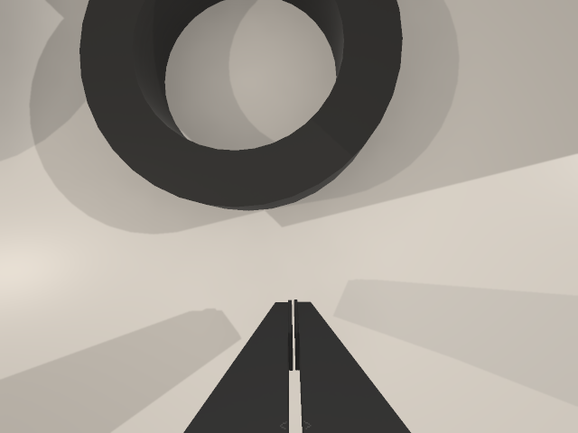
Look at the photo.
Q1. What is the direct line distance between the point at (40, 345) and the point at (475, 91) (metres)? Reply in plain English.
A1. The distance of the point at (40, 345) from the point at (475, 91) is about 0.219 metres.

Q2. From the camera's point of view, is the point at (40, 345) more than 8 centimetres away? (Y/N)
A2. Y

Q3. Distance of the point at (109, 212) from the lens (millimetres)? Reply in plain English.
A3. Looking through the camera, the point at (109, 212) is about 126 millimetres away.

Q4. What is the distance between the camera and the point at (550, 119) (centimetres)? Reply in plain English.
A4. From the viewpoint of this photo, the point at (550, 119) is 11.7 centimetres away.

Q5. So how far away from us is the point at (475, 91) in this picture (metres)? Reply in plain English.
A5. From the lens, the point at (475, 91) is about 0.119 metres away.

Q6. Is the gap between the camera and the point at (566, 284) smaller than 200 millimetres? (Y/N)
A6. Y

